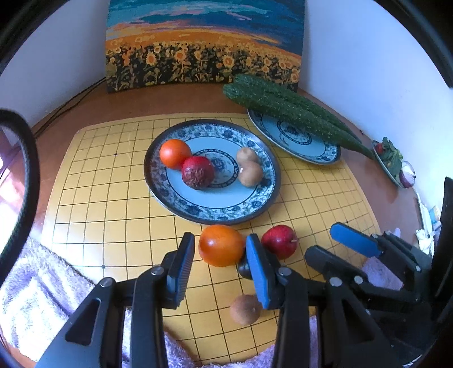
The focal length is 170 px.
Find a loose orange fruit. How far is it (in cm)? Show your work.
Position in the image: (221, 245)
Opposite edges: (217, 267), (224, 225)
Apparent size = √((224 - 217)² + (267 - 225)²) = 43 px
Physical size ≈ 3.2 cm
Distance = focal length · physical size / apparent size = 170 · 3.2 / 43 = 12.7 cm
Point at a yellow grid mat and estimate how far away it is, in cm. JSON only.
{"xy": [113, 204], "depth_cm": 15.2}
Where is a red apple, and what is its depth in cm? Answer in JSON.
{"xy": [279, 241], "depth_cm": 12.9}
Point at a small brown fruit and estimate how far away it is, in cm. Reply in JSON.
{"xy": [244, 309], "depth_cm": 10.2}
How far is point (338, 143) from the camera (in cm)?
23.1
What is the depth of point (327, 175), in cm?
22.4
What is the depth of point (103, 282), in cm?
6.3
